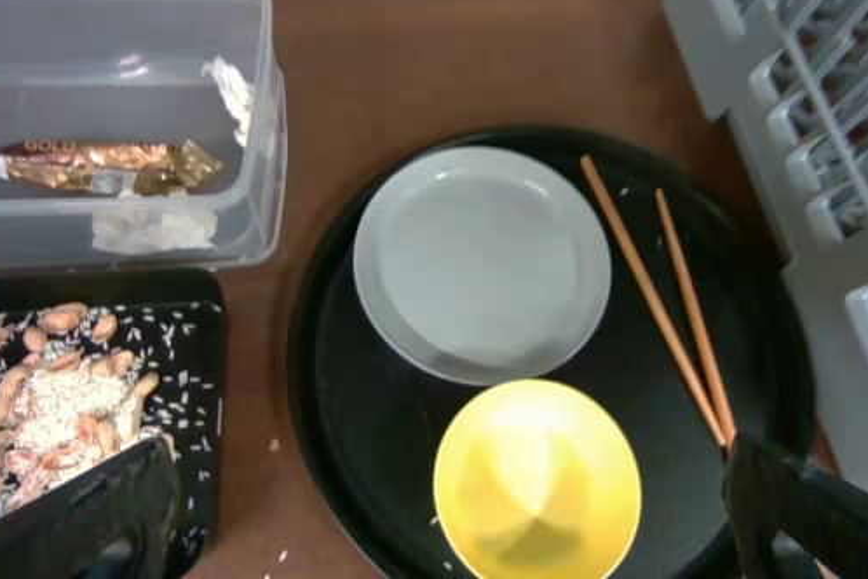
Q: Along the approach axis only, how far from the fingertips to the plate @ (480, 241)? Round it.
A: 33 cm
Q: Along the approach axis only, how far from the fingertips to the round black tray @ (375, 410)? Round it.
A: 23 cm
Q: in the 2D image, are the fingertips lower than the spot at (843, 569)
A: nope
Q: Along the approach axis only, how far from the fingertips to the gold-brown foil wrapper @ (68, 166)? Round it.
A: 33 cm
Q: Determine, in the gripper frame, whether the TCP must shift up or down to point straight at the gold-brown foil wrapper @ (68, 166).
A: down
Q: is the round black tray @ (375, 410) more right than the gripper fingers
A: nope
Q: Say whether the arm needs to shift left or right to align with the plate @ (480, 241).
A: right
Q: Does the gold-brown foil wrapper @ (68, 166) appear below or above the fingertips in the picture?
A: above
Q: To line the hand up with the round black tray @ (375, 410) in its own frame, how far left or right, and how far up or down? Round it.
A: left 5 cm; down 18 cm
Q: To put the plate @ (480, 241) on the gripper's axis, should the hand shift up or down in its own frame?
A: down
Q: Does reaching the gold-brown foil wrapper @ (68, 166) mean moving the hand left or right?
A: left
